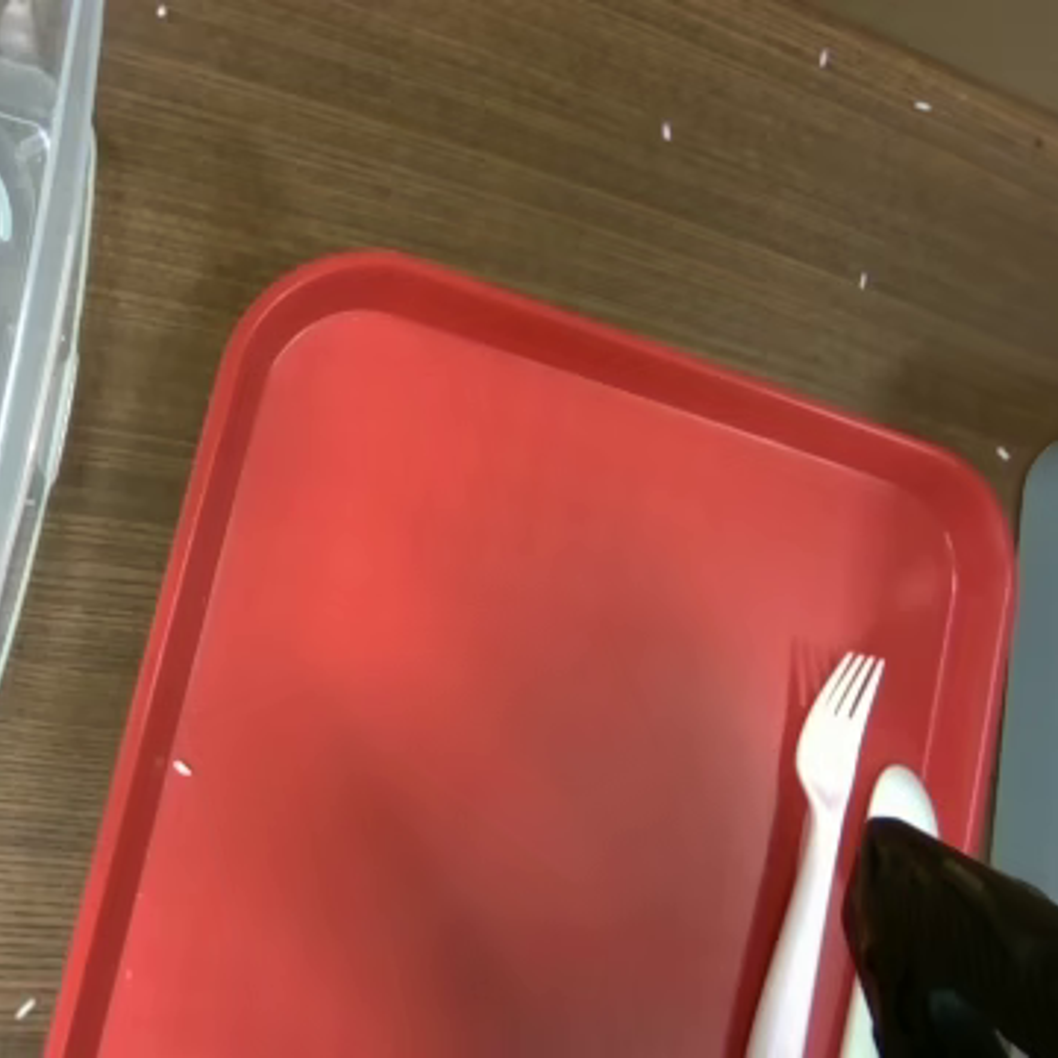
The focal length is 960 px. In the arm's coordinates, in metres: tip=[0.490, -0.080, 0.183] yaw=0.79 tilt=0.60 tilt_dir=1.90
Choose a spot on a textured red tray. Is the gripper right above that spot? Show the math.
Textured red tray: pixel (545, 556)
Spot straight below the gripper: (197, 692)
Offset right in the image: about 0.110 m
Offset up in the image: about 0.043 m
Image right, in the arm's axes = (cos(yaw), sin(yaw)) = (cos(0.79), sin(0.79)) = (0.704, 0.710)
Image up, in the arm's axes = (-sin(yaw), cos(yaw)) = (-0.710, 0.704)
Move = offset right * image right + offset up * image up = 0.110 * (0.704, 0.710) + 0.043 * (-0.710, 0.704) = (0.047, 0.108) m
Target = tip + move = (0.490, -0.080) + (0.047, 0.108) = (0.537, 0.028) m
Length of the move = sqrt(0.047^2 + 0.108^2) = 0.118 m
Lined up (within 0.02 m)? 0.118 >= 0.02, so no
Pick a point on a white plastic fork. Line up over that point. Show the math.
White plastic fork: pixel (844, 703)
Spot straight below the gripper: (197, 692)
Offset right in the image: about 0.226 m
Offset up in the image: about -0.008 m
Image right, in the arm's axes = (cos(yaw), sin(yaw)) = (cos(0.79), sin(0.79)) = (0.704, 0.710)
Image up, in the arm's axes = (-sin(yaw), cos(yaw)) = (-0.710, 0.704)
Move = offset right * image right + offset up * image up = 0.226 * (0.704, 0.710) + (-0.008) * (-0.710, 0.704) = (0.165, 0.155) m
Target = tip + move = (0.490, -0.080) + (0.165, 0.155) = (0.655, 0.075) m
Length of the move = sqrt(0.165^2 + 0.155^2) = 0.226 m
Already lined up (within 0.02 m)? 0.226 >= 0.02, so no
